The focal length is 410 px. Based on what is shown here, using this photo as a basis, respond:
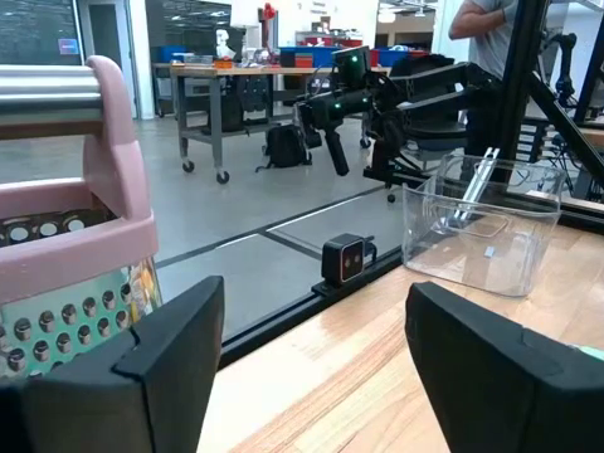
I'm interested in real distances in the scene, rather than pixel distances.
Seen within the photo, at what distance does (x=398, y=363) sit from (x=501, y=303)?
169 millimetres

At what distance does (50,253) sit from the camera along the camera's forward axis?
0.119 metres

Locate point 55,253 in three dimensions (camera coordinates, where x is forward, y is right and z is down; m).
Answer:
(0.120, -0.075, 0.008)

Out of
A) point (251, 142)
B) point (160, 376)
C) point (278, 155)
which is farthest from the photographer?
point (251, 142)

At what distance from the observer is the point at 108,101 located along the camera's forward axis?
0.145 metres

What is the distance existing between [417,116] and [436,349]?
2.742ft

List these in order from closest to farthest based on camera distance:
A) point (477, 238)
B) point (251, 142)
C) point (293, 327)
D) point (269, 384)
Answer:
point (269, 384) → point (293, 327) → point (477, 238) → point (251, 142)

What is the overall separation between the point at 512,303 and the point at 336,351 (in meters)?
0.220

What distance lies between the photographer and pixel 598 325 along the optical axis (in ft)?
1.410

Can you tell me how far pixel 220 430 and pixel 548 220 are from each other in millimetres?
371

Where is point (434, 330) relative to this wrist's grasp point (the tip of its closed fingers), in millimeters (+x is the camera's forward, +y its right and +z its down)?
(-20, 24, 5)

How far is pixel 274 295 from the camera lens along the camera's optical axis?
6.720 feet

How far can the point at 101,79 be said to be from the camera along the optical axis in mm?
144

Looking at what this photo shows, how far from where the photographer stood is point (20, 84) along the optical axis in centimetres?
12.9

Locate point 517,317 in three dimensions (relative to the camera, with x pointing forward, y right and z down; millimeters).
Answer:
(435, 223, 94)

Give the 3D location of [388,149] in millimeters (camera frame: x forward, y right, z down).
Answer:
(897, 185, -168)

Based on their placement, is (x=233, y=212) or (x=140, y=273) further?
(x=233, y=212)

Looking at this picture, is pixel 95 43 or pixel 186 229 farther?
pixel 95 43

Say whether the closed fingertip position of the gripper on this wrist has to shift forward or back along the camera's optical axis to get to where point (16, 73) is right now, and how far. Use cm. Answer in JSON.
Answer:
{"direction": "forward", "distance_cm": 2.0}

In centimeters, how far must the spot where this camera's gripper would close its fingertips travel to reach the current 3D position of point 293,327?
31.4

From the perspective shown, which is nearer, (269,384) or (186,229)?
(269,384)

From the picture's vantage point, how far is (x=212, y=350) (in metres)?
0.090

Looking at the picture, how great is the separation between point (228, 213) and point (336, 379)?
9.088ft

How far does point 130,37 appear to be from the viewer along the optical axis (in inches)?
179.30

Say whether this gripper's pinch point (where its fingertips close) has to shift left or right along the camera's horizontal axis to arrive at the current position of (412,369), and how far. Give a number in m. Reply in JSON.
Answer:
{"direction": "right", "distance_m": 0.089}

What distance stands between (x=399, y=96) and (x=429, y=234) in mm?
463

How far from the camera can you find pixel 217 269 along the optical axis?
7.419 ft
